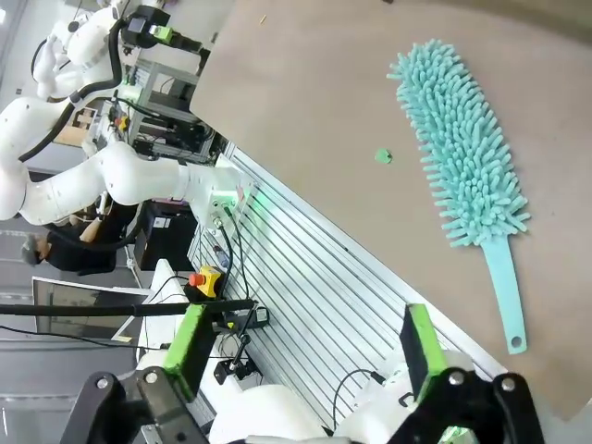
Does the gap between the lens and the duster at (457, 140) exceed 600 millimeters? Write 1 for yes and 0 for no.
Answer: 0
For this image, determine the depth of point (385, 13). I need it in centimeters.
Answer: 48.6 centimeters.
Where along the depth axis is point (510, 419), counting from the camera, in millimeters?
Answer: 69 millimeters.
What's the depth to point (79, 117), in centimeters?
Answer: 248.3 centimeters.
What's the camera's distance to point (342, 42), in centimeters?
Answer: 55.3 centimeters.
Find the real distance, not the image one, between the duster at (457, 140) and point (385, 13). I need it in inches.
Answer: 11.4 inches.
